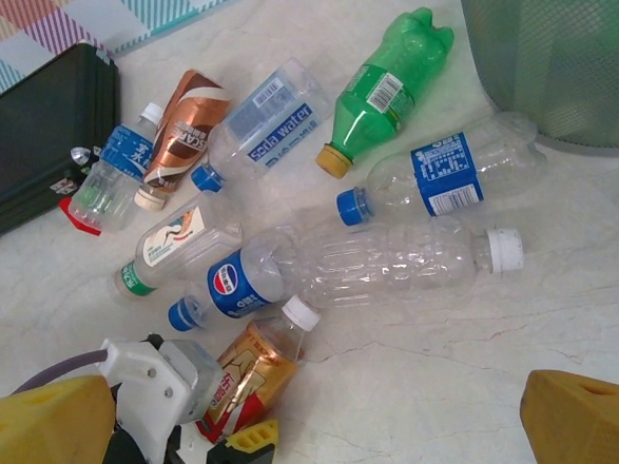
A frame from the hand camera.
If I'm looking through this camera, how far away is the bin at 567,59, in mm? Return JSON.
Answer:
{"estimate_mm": 230}
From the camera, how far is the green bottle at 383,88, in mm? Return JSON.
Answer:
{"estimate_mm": 347}
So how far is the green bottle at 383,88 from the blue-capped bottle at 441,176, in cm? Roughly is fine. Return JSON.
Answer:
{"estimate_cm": 10}
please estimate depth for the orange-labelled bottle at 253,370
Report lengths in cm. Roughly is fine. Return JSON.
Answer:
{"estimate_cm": 32}
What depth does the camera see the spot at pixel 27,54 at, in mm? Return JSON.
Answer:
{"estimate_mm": 677}
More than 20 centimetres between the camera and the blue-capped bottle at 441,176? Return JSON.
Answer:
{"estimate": true}
